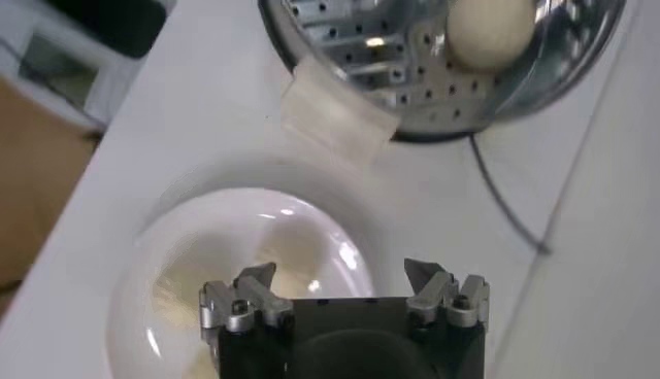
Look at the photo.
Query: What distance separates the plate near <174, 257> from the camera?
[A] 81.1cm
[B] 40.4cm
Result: B
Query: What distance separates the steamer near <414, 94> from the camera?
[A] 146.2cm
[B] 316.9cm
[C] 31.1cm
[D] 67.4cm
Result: C
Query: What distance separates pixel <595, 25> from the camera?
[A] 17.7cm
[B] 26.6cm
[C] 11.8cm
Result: B
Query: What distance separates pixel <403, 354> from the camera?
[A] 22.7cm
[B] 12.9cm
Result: B
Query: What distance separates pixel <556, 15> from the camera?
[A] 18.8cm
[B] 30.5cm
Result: B
